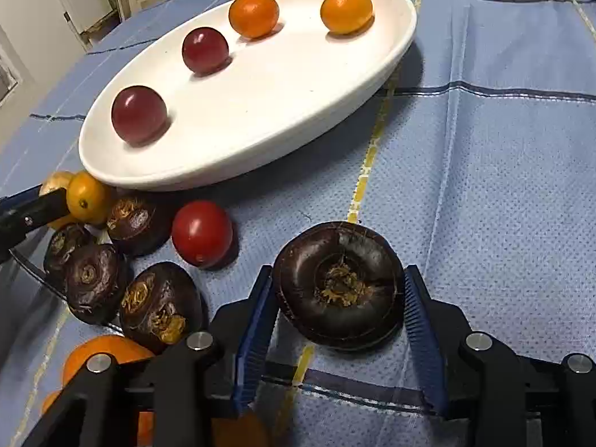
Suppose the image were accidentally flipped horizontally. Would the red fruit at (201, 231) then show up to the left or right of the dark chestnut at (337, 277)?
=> Right.
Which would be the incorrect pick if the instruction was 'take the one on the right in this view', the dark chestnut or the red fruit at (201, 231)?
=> The red fruit.
